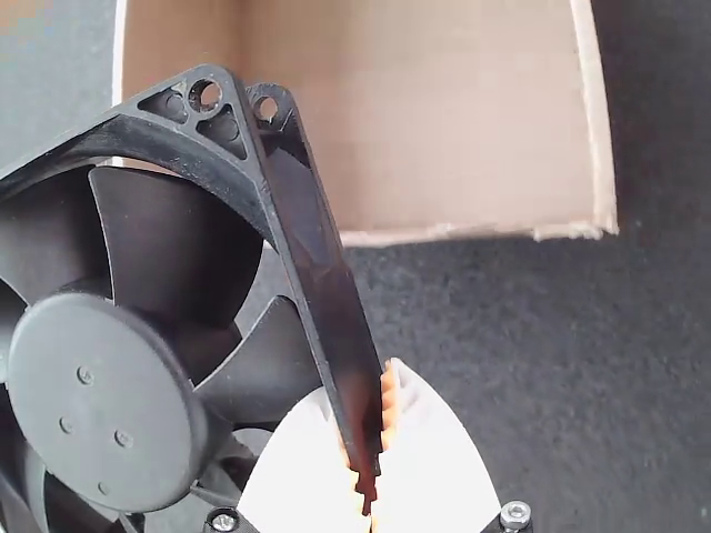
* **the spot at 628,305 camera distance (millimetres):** 232
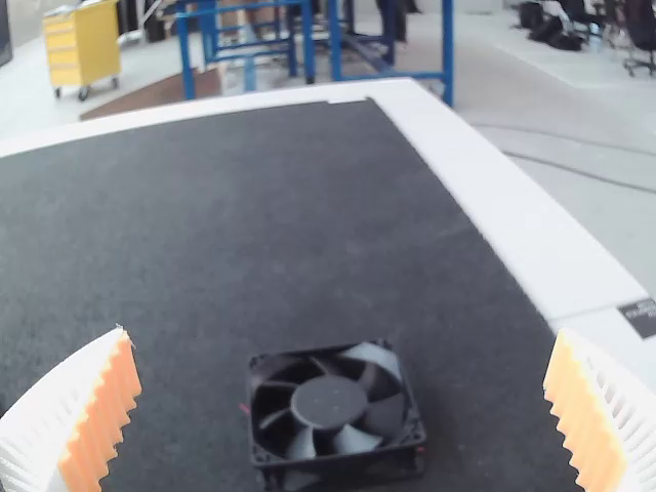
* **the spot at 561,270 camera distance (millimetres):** 485
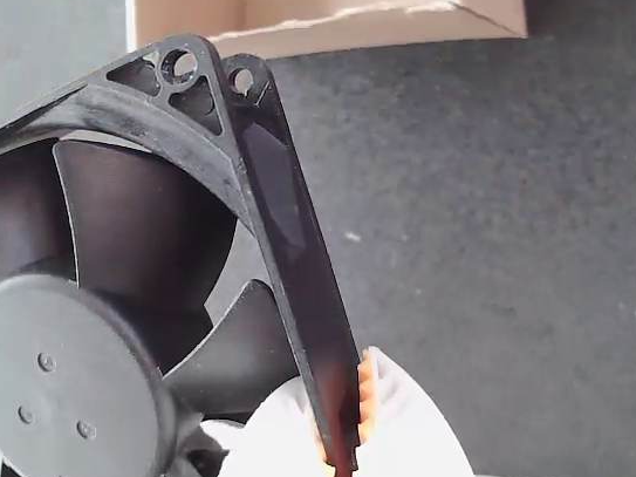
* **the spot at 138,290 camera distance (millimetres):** 135
